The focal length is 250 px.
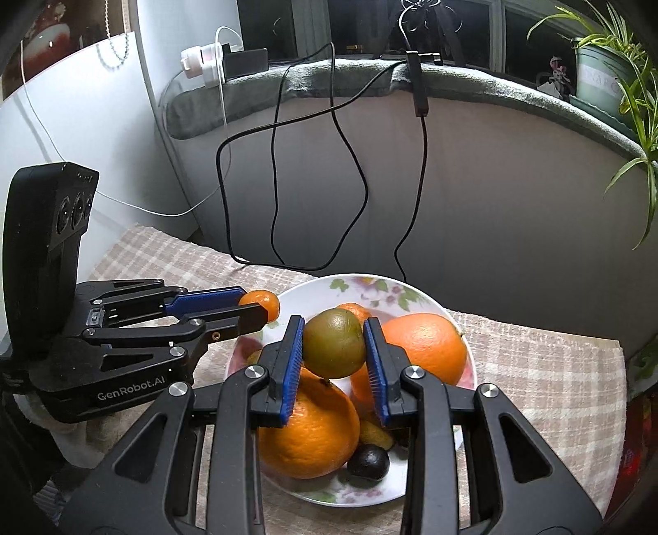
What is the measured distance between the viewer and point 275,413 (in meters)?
0.06

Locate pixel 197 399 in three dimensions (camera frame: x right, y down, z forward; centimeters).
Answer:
(-4.4, 4.6, 6.5)

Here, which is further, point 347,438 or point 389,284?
point 389,284

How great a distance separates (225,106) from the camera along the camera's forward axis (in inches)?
11.60

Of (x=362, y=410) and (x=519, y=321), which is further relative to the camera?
(x=519, y=321)

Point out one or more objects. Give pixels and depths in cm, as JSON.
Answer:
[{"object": "white bowl", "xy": [311, 296], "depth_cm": 21.0}]

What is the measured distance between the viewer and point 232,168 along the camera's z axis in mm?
385

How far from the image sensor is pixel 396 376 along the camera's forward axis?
7.6 cm

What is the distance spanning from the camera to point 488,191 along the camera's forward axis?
0.806 feet

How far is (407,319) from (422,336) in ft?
0.06

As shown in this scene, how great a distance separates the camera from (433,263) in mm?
353

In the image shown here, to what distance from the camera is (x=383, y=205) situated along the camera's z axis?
12.87 inches

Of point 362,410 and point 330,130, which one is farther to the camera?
point 330,130

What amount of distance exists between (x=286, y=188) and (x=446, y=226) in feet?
0.78

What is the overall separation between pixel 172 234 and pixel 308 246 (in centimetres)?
33.5

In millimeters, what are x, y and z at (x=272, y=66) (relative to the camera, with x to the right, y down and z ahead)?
(-86, -281, 283)

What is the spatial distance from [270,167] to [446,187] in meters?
0.25

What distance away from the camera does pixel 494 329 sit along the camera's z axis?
197mm
